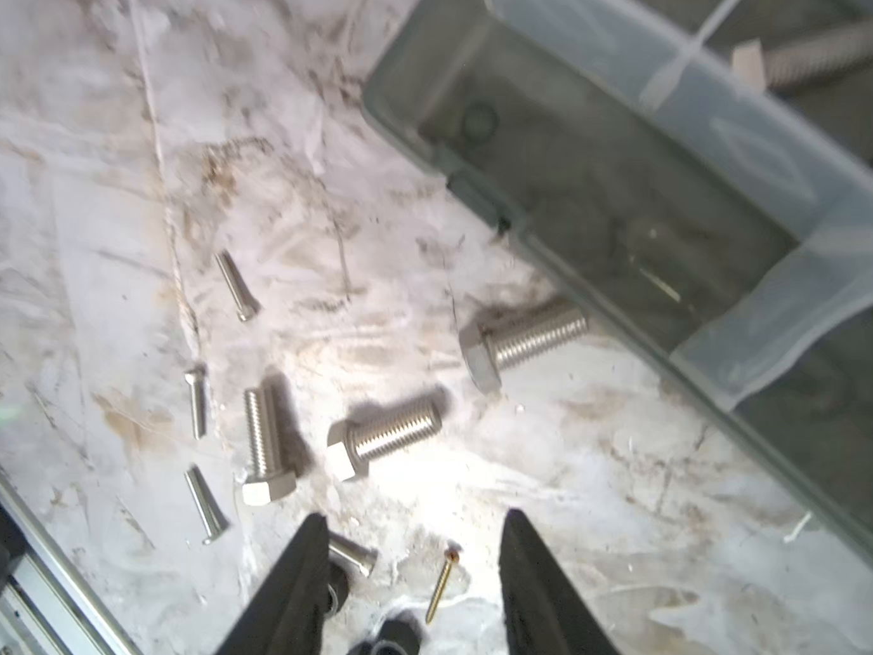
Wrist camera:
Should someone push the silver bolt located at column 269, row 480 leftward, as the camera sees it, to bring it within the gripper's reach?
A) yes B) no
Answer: B) no
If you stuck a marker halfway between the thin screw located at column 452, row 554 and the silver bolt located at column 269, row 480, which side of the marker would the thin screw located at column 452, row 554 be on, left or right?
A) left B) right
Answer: B) right
